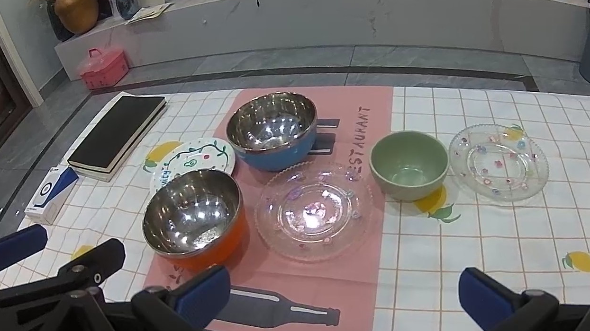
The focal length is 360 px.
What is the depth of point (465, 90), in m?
0.608
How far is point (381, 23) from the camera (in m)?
1.473
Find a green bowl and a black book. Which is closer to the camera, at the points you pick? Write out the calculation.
Green bowl: pixel (407, 162), depth: about 47.0 cm
Black book: pixel (115, 134), depth: about 58.9 cm
Depths: 47.0 < 58.9
Answer: green bowl
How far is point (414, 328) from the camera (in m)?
0.343
